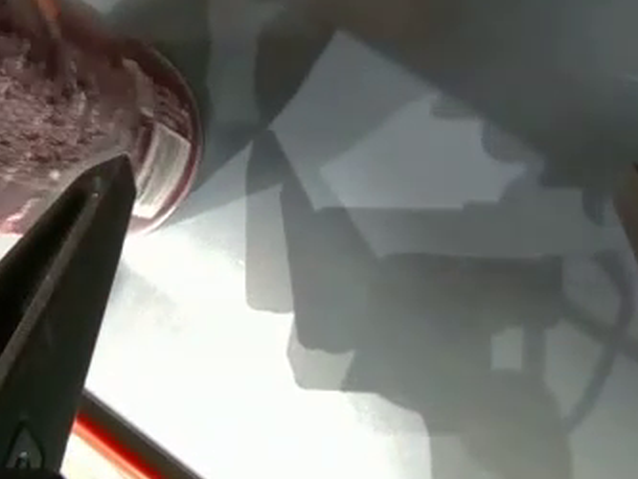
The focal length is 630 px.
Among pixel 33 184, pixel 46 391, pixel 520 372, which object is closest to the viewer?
pixel 46 391

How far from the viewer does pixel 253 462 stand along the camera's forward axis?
203 millimetres

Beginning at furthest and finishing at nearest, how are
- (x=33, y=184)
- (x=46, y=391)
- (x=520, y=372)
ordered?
(x=520, y=372) > (x=33, y=184) > (x=46, y=391)

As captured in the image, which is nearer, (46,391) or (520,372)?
(46,391)

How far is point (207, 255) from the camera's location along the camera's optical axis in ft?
0.688

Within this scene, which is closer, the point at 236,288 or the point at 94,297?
the point at 94,297

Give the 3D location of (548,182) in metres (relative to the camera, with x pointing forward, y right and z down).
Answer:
(0.207, 0.077, -0.019)

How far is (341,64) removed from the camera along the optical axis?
0.213m

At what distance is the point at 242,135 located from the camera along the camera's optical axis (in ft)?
0.697

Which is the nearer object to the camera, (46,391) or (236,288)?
(46,391)

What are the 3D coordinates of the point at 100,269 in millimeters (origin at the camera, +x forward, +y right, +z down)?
(107, -37, 5)

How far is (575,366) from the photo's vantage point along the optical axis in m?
0.201

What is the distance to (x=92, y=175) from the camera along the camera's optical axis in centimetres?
11.2

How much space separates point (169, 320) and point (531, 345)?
4.64 inches

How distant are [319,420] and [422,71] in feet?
0.397

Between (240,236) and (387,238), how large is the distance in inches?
1.93

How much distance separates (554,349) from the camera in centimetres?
20.2

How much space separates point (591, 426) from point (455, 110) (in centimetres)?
11.1

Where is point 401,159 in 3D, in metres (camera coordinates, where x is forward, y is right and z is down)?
(0.209, 0.028, -0.027)

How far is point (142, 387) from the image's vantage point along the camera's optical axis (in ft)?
0.679

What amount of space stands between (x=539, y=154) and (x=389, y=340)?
8.0 cm

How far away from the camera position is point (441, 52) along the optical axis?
0.212 m

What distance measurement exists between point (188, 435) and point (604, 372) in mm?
135
